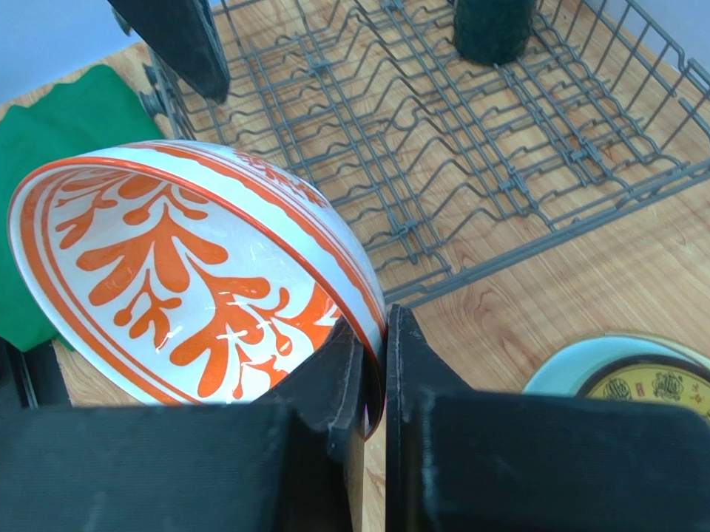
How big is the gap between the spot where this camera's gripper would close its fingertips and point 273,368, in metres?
0.050

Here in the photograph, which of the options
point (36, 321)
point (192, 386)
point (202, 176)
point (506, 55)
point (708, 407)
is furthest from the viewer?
point (506, 55)

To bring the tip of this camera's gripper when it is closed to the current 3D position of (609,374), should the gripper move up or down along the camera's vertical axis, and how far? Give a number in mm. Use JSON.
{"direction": "down", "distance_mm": 67}

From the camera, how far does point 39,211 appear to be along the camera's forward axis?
136 millimetres

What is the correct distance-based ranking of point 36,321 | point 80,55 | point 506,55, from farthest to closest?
point 80,55
point 506,55
point 36,321

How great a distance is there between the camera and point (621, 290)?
1.383 feet

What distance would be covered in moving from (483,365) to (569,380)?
73 mm

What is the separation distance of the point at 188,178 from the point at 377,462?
0.336 metres

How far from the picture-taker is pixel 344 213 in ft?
1.584

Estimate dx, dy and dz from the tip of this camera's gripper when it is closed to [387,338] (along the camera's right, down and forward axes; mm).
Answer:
(3, 2, -31)

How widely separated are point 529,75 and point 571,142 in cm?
9.7

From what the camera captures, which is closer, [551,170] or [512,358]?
[512,358]

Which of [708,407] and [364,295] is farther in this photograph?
[708,407]

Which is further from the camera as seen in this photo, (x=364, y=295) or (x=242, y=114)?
(x=242, y=114)

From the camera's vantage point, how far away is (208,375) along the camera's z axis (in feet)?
0.585

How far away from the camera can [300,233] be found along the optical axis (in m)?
0.110

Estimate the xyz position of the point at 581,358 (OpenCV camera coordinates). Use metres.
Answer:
(0.178, 0.073, 0.365)

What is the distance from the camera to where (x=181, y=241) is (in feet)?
0.554

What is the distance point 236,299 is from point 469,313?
0.291 m

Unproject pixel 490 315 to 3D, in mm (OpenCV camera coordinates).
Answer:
(123, 45, 426)

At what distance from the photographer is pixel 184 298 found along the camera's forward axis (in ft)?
0.584

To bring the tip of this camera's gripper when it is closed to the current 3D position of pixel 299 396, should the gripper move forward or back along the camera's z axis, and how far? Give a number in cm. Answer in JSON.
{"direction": "back", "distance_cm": 6.9}

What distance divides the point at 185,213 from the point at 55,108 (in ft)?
1.671

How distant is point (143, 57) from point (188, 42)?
531 mm

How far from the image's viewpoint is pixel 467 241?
1.502ft

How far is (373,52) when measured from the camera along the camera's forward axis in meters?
0.567

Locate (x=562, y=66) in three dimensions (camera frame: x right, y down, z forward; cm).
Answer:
(23.5, -22.7, 52.7)
